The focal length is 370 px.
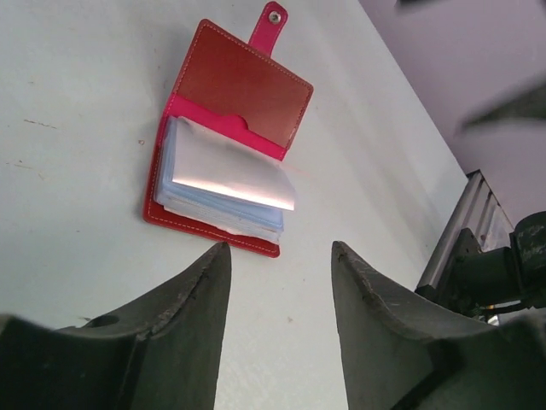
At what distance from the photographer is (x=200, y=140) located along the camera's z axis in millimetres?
266

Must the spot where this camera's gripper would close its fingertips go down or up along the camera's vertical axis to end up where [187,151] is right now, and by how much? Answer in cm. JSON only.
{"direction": "up", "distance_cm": 5.4}

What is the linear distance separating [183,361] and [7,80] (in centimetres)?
20.8

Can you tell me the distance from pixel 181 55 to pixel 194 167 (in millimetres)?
116

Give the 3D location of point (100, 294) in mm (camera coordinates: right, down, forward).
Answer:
(-91, 47, 196)

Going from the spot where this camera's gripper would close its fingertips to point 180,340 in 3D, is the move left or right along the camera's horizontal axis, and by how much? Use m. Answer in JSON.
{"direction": "left", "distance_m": 0.023}

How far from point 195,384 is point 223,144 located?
211 millimetres

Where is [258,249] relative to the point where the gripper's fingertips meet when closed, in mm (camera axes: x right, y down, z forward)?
(-13, 15, 121)

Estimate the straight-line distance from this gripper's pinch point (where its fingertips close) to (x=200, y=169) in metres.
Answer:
0.12

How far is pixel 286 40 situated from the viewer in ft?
1.37

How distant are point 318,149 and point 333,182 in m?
0.04

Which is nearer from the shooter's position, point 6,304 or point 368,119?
point 6,304

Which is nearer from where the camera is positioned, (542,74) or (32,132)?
(32,132)

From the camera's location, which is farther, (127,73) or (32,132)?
(127,73)

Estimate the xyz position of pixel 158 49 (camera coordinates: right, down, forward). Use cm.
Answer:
(-8.9, -12.1, 28.8)

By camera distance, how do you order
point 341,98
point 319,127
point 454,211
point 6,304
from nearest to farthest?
point 6,304 → point 319,127 → point 341,98 → point 454,211

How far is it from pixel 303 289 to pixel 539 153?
1.885 feet

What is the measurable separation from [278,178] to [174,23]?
0.523 feet

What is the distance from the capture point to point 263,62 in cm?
27.6

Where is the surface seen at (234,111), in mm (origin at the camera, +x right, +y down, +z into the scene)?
(-29, -71, 280)

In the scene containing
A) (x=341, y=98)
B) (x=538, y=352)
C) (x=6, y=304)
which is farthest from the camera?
(x=341, y=98)

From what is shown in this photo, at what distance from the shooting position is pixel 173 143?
0.803ft

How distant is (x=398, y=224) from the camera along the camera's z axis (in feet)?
1.38

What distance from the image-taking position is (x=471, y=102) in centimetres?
64.4

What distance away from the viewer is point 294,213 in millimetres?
316

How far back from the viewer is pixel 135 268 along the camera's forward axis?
0.696 feet

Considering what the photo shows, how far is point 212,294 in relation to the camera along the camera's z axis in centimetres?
10.8
